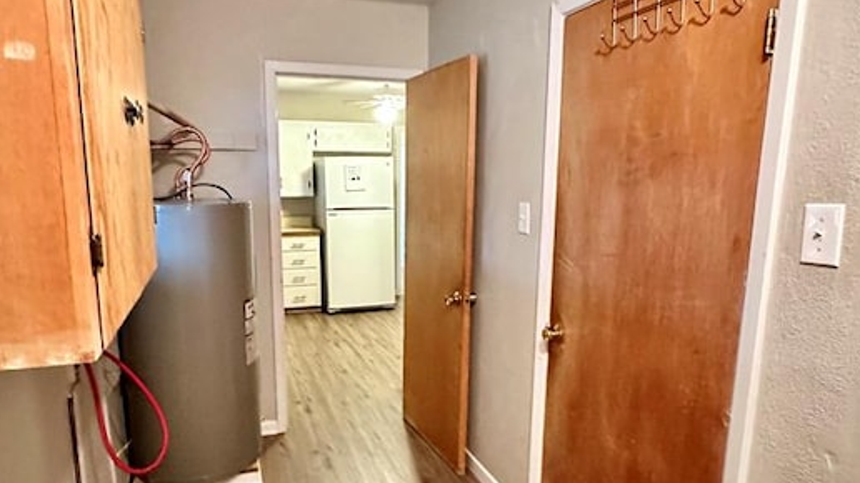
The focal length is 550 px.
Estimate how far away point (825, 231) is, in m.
1.081
